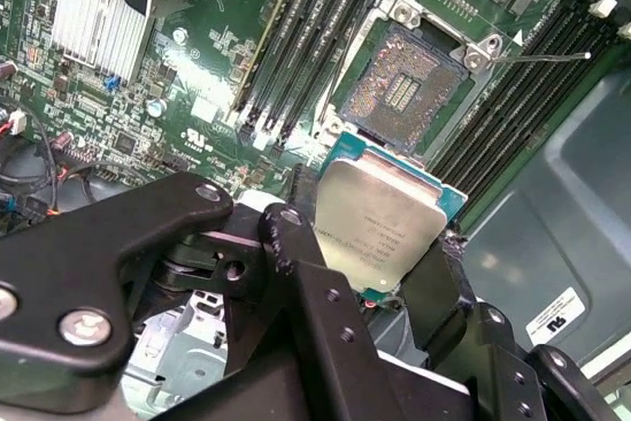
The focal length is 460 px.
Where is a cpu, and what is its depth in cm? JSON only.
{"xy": [375, 223], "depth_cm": 14.6}
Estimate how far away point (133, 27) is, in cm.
23.7
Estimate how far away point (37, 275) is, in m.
0.063
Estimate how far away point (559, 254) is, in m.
0.223
